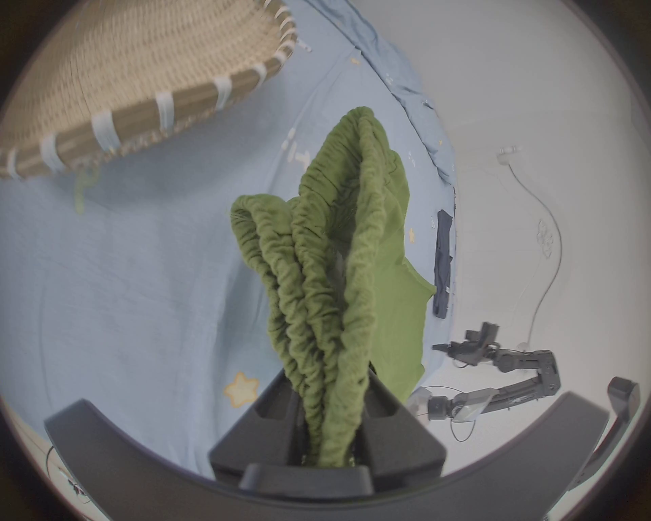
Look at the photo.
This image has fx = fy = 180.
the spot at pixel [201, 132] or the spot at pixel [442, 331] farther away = The spot at pixel [442, 331].
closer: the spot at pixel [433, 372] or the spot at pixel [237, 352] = The spot at pixel [237, 352].
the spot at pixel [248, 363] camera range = 13.6 cm.
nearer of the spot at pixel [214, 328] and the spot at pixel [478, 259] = The spot at pixel [214, 328].
